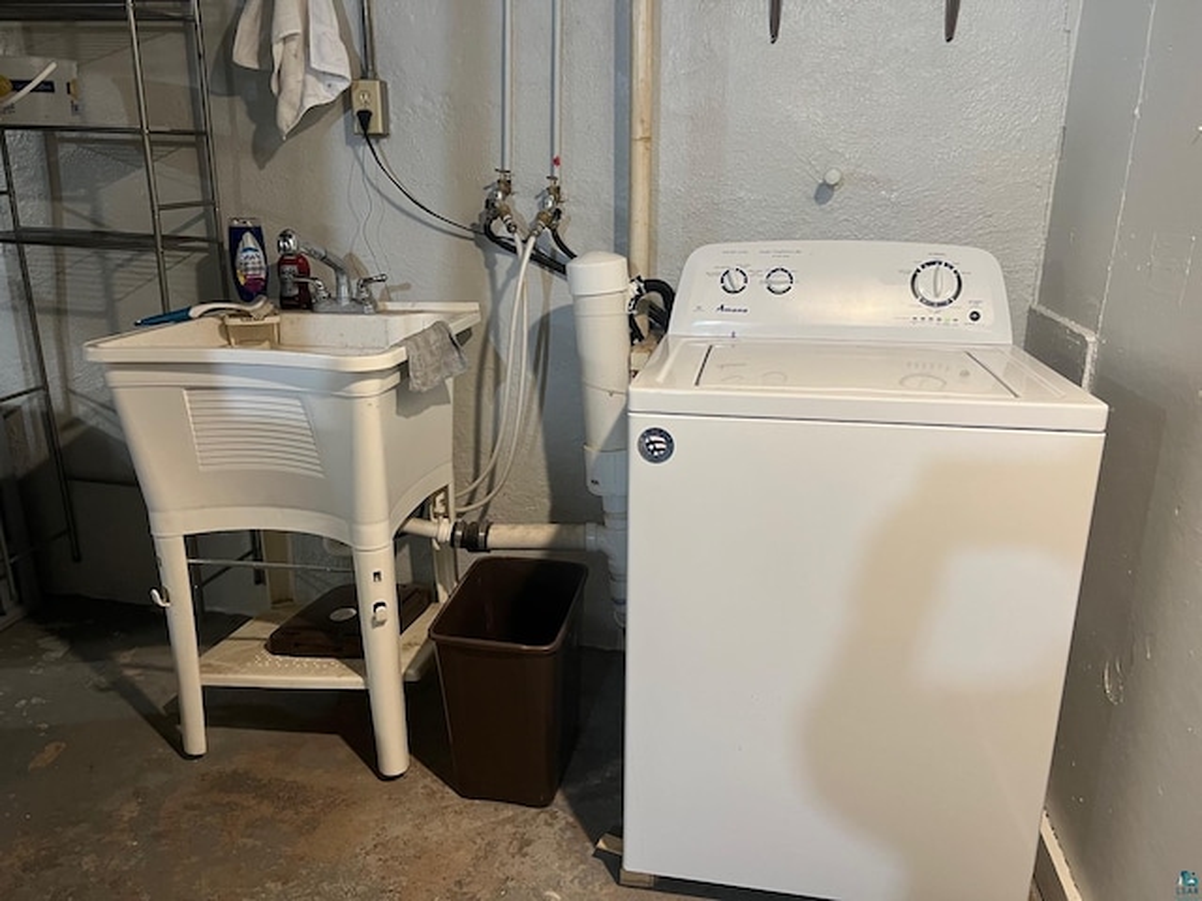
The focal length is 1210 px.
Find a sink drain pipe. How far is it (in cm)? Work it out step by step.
Position in the image: (600, 432)
Endpoints: (547, 549), (622, 259)
Apparent size = √((622 - 547)² + (549 - 259)²) = 300 px
Actual size ≈ 54.6 cm
Distance = focal length × actual size / apparent size = 1210 × 54.6 / 300 = 220.2 cm
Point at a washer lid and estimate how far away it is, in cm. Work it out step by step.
Position in the image: (862, 385)
Endpoints: (641, 374), (1103, 404)
Apparent size = √((1103 - 641)² + (404 - 374)²) = 463 px
Actual size ≈ 66.0 cm
Distance = focal length × actual size / apparent size = 1210 × 66.0 / 463 = 172.5 cm
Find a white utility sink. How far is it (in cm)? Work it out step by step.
Position in the image: (288, 470)
Endpoints: (258, 323), (385, 774)
Apparent size = √((385 - 258)² + (774 - 323)²) = 469 px
Actual size ≈ 80.4 cm
Distance = focal length × actual size / apparent size = 1210 × 80.4 / 469 = 207.4 cm
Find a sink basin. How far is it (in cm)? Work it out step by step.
Position in the image: (284, 340)
Endpoints: (89, 351), (479, 318)
Apparent size = √((479 - 89)² + (351 - 318)²) = 391 px
Actual size ≈ 75.3 cm
Distance = focal length × actual size / apparent size = 1210 × 75.3 / 391 = 233.0 cm
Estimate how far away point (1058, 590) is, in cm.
168.8
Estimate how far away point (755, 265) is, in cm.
212.2
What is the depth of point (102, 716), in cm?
241.5
